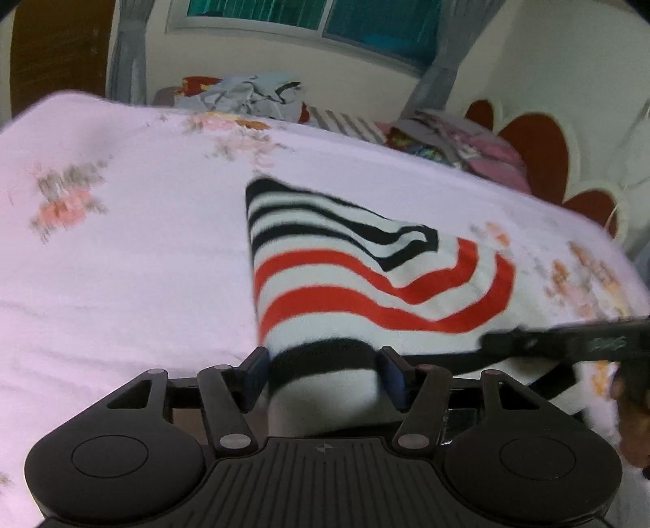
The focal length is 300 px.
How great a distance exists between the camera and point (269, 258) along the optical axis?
19.7 centimetres

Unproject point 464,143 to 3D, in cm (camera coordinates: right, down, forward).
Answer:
(59.4, -57.9, 109.7)

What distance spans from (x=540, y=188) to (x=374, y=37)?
4.333 ft

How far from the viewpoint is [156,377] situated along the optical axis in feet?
0.285

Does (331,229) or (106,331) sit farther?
(331,229)

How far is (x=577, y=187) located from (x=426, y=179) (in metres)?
1.259

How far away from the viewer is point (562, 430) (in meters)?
0.051

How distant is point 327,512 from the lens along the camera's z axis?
4.2 centimetres

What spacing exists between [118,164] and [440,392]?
0.359 metres

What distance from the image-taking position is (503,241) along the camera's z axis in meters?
0.429

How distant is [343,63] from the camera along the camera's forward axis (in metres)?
1.469

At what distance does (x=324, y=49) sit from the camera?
139.1 cm

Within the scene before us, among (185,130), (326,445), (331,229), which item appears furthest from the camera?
(185,130)

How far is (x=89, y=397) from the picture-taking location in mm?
124

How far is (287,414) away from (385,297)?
107mm

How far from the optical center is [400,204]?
0.384 metres

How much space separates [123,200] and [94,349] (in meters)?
0.155

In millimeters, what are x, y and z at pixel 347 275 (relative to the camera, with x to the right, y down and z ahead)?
(14, -3, 186)

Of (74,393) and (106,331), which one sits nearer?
(74,393)

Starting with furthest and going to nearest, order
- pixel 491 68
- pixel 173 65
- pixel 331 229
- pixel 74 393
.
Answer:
1. pixel 491 68
2. pixel 173 65
3. pixel 331 229
4. pixel 74 393

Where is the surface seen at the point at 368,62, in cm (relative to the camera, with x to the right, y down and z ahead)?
(26.8, -133.0, 149.1)

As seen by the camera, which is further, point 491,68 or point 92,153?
point 491,68

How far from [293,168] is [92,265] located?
0.851 feet
